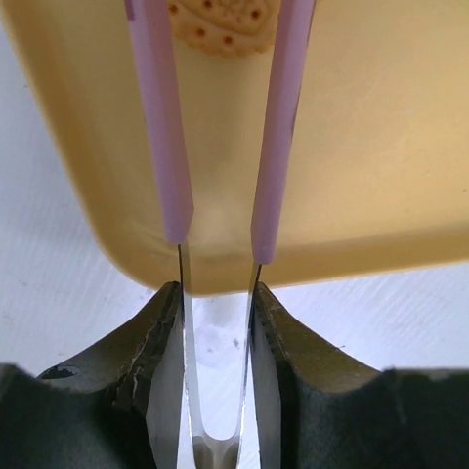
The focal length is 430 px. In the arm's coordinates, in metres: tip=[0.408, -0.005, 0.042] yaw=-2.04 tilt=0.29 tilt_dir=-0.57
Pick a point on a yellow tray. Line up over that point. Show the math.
Yellow tray: pixel (446, 175)
Where the gripper would land: (217, 265)
Offset right in the picture: about 0.077 m
Offset up in the picture: about 0.037 m
Picture right, in the arm's axes = (cos(yaw), sin(yaw)) = (cos(-2.04), sin(-2.04)) = (-0.452, -0.892)
Picture up, in the arm's axes = (-sin(yaw), cos(yaw)) = (0.892, -0.452)
Move = offset right * picture right + offset up * picture up = 0.077 * (-0.452, -0.892) + 0.037 * (0.892, -0.452) = (-0.002, -0.085) m
Goal = tip + move = (0.408, -0.005) + (-0.002, -0.085) = (0.406, -0.090) m
Distance to move = sqrt((-0.002)^2 + (-0.085)^2) = 0.085 m
Lined up before moving (within 0.02 m)? 0.085 >= 0.02, so no
